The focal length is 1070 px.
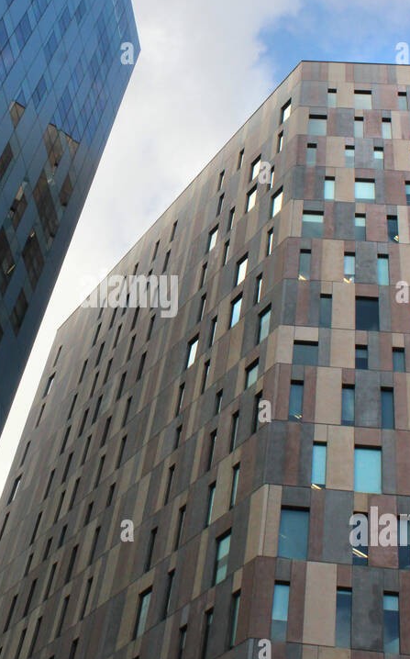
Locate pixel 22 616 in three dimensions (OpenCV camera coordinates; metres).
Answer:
(-10.29, 16.19, 59.79)

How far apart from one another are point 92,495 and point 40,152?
785 inches

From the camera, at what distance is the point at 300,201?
52.4m

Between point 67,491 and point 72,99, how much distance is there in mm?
24848

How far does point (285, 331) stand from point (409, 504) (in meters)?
9.80

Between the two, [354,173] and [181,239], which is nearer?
[354,173]

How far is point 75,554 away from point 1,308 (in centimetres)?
1370

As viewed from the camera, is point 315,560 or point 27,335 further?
point 27,335

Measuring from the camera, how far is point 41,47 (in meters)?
61.6

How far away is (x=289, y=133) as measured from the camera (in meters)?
57.3

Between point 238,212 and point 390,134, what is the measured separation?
8.91m

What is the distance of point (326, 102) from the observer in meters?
58.6

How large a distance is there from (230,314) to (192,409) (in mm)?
5218

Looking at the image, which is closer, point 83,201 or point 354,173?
point 354,173

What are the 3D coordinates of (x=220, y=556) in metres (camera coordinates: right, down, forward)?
(0.59, 8.61, 40.69)

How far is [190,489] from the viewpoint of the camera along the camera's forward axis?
150ft

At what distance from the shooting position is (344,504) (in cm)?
3933

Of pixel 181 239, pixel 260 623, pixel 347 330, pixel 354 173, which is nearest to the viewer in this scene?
pixel 260 623

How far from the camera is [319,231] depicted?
167ft

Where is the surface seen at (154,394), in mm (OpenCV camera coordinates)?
(-2666, 3416, 56466)

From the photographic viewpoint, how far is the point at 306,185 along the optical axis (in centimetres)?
5341

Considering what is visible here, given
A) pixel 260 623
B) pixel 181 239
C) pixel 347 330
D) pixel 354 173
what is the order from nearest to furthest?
1. pixel 260 623
2. pixel 347 330
3. pixel 354 173
4. pixel 181 239

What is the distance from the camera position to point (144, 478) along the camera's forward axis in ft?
170
